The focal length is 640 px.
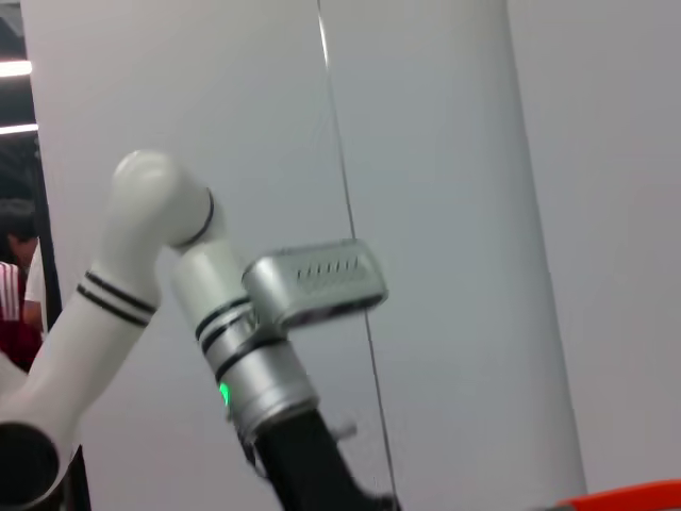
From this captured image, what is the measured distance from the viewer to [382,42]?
35.78 inches

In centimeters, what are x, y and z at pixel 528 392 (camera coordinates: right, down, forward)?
(24.9, 18.3, 89.3)

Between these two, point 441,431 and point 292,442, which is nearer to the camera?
point 292,442

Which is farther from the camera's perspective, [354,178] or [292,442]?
[354,178]

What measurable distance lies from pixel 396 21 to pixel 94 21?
415 mm

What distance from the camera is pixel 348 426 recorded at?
2.781 ft

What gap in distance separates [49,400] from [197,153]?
430 mm

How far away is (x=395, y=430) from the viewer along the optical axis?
34.52 inches

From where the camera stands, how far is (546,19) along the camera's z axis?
0.847 m

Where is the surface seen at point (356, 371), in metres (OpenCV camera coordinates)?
(0.013, 0.152, 0.876)

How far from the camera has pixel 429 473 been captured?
2.881ft

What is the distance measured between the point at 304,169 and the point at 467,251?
25.3cm

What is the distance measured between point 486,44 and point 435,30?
0.246ft

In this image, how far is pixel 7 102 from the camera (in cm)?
403.5

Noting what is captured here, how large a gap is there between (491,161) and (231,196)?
365 millimetres

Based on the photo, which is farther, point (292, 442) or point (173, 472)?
point (173, 472)

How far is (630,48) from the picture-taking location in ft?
2.483

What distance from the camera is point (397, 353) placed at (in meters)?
0.882

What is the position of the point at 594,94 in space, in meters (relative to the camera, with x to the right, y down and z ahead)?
(0.302, -0.202, 0.797)

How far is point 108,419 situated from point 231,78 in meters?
0.486

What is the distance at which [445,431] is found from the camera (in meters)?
0.882
